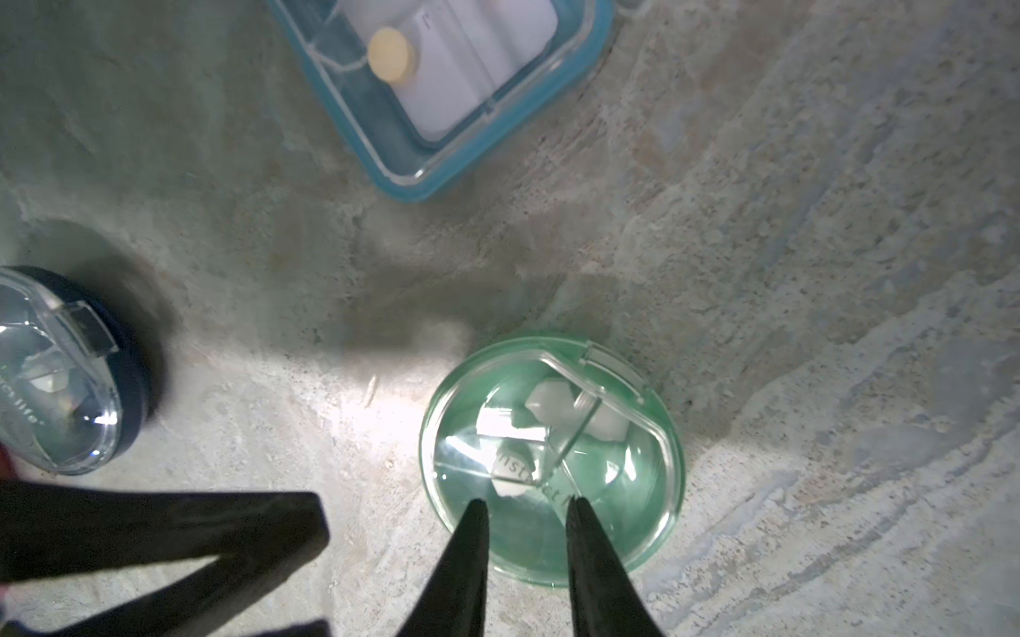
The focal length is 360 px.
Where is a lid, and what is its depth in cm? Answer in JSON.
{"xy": [547, 425], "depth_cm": 11.0}
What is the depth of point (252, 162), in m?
0.116
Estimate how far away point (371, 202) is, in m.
0.113
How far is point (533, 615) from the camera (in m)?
0.143
